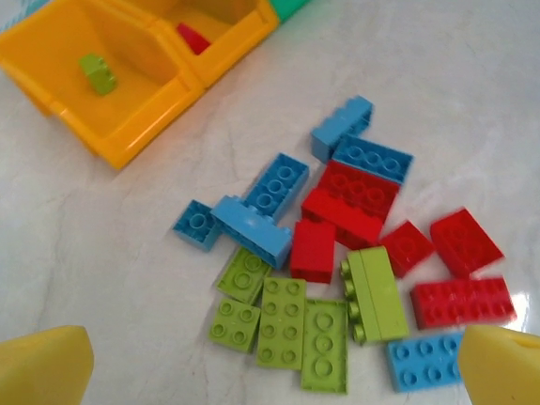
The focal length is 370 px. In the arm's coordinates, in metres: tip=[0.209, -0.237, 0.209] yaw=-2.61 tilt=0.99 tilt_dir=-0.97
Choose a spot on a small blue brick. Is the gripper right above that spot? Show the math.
Small blue brick: at (422, 364)
Spot straight below the gripper: (301, 395)
Offset right in the image ≈ 0.081 m
Offset up in the image ≈ 0.016 m
Image right, in the arm's axes = (cos(yaw), sin(yaw)) = (cos(-2.61), sin(-2.61)) = (-0.862, -0.507)
Image up, in the arm's axes = (-sin(yaw), cos(yaw)) = (0.507, -0.862)
Move = offset right × image right + offset up × image up = 0.081 × (-0.862, -0.507) + 0.016 × (0.507, -0.862) = (-0.062, -0.055) m
Goal = tip + move = (0.209, -0.237) + (-0.062, -0.055) = (0.147, -0.292) m
Length of the move = √((-0.062)² + (-0.055)²) = 0.083 m
Lined up (within 0.02 m)? 0.083 ≥ 0.02, so no
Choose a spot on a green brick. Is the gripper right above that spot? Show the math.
Green brick: at (326, 317)
Spot straight below the gripper: (301, 395)
Offset right in the image ≈ 0.021 m
Offset up in the image ≈ 0.051 m
Image right, in the arm's axes = (cos(yaw), sin(yaw)) = (cos(-2.61), sin(-2.61)) = (-0.862, -0.507)
Image up, in the arm's axes = (-sin(yaw), cos(yaw)) = (0.507, -0.862)
Move = offset right × image right + offset up × image up = 0.021 × (-0.862, -0.507) + 0.051 × (0.507, -0.862) = (0.008, -0.055) m
Goal = tip + move = (0.209, -0.237) + (0.008, -0.055) = (0.217, -0.292) m
Length of the move = √(0.008² + (-0.055)²) = 0.056 m
Lined up (within 0.02 m)? 0.056 ≥ 0.02, so no
